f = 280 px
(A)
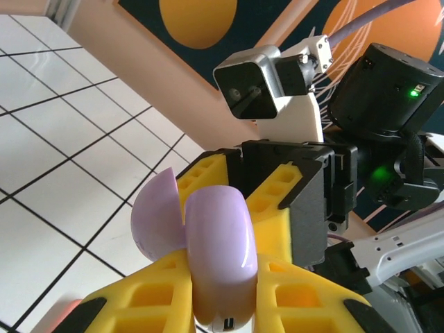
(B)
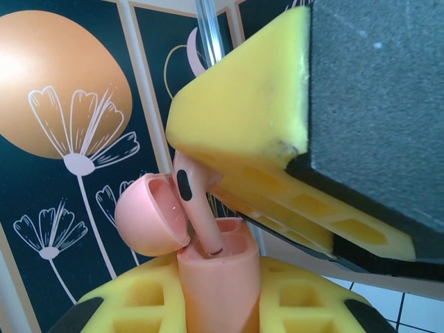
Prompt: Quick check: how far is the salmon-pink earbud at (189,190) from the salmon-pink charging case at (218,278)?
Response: 0.9 inches

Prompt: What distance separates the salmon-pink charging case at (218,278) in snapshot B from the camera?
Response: 2.4 inches

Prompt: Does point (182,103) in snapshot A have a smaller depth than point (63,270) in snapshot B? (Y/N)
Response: N

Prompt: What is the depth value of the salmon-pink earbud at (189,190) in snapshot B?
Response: 2.8 inches

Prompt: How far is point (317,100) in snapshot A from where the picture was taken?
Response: 25.4 inches

